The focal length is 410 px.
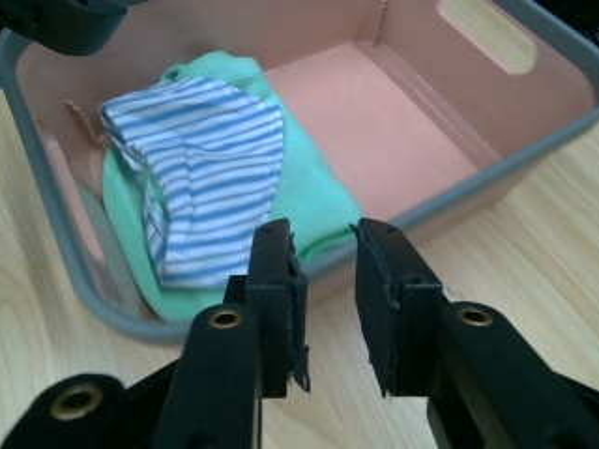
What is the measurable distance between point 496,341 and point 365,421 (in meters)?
0.158

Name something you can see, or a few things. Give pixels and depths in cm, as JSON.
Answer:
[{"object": "green cloth", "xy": [306, 188], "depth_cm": 23.3}]

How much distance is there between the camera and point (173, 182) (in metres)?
0.219

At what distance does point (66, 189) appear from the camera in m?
0.165

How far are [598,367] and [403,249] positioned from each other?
0.208 meters

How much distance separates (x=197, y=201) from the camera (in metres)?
0.222

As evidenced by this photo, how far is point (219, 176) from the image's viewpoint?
230mm

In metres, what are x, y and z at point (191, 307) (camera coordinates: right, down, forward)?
(-0.057, 0.044, 0.214)

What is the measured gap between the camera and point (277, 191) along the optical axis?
9.20 inches

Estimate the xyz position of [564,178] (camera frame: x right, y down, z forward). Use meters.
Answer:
(0.184, -0.032, 0.286)

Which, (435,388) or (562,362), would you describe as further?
(562,362)

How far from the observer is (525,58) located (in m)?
0.346

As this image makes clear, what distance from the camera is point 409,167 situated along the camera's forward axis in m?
0.276

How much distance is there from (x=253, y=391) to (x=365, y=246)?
4.7cm

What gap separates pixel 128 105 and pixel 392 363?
0.738 feet

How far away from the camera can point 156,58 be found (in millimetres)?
257

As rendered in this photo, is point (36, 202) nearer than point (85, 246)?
No
